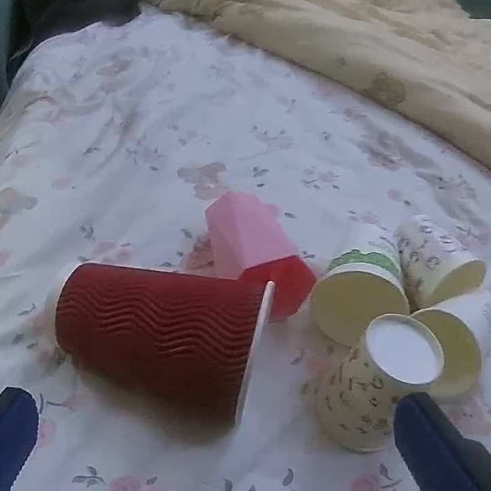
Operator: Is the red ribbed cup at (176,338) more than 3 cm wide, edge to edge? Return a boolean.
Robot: true
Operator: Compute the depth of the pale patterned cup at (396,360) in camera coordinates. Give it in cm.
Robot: Estimated at 22.2 cm.
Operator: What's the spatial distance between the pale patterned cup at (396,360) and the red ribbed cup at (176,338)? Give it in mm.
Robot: About 125 mm, straight-line.
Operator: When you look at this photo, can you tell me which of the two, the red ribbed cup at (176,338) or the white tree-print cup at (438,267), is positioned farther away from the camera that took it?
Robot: Farther: the white tree-print cup
